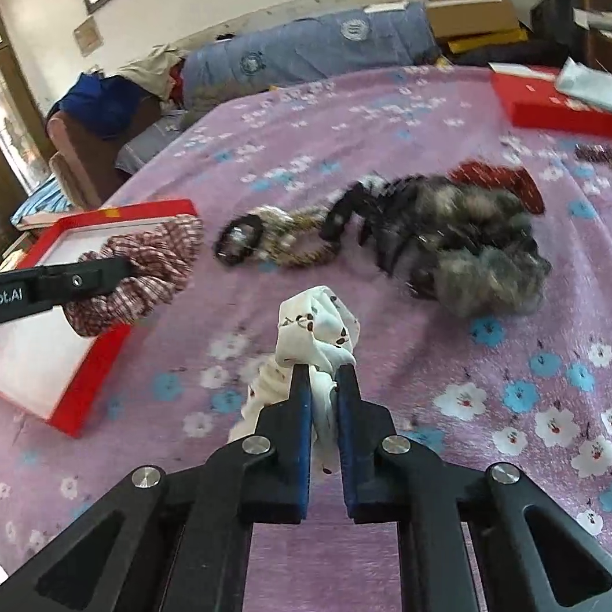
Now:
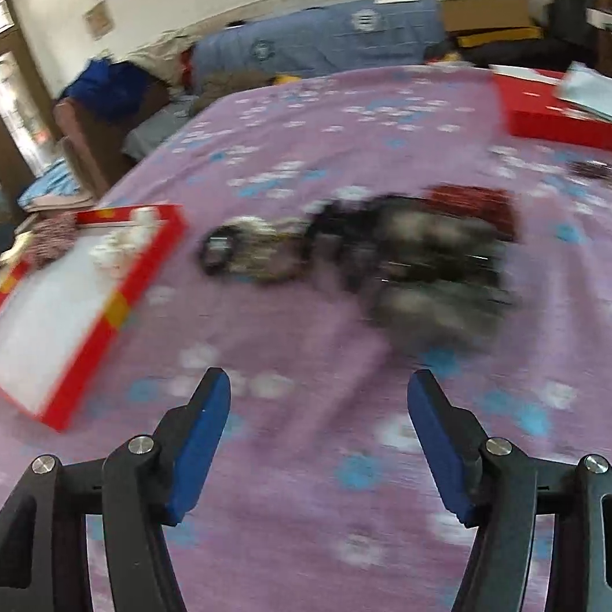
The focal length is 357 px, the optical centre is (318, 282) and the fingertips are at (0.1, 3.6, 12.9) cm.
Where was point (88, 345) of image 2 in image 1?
[103, 344]
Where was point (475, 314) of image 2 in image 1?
[519, 277]
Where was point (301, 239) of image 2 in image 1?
[325, 224]
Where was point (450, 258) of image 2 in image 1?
[484, 229]
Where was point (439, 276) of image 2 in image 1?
[481, 243]
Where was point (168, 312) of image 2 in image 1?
[188, 305]
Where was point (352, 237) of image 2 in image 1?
[382, 216]
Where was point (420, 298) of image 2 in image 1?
[466, 263]
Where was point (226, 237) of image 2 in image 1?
[245, 227]
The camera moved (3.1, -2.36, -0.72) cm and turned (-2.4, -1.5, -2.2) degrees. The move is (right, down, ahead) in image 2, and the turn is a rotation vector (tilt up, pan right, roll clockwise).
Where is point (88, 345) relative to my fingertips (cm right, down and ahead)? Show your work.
Match in image 1: (103, 344)
Lens distortion: too large to triangulate
Estimated depth ≈ 25.3 cm
Right of the camera ≈ -19.4 cm
Down from the camera ≈ 5.3 cm
From the fingertips = (right, down, depth) - fingertips = (-19.4, 5.3, 25.3) - (0.1, 3.6, 12.9) = (-19.5, 1.7, 12.4) cm
Between the fingers? no
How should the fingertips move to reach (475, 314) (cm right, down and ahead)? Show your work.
Match in image 1: (519, 277)
Lens distortion: too large to triangulate
Estimated depth ≈ 18.1 cm
Right of the camera ≈ 8.6 cm
Down from the camera ≈ 1.8 cm
From the fingertips = (right, down, depth) - fingertips = (8.6, 1.8, 18.1) - (0.1, 3.6, 12.9) = (8.5, -1.8, 5.2) cm
Between the fingers? no
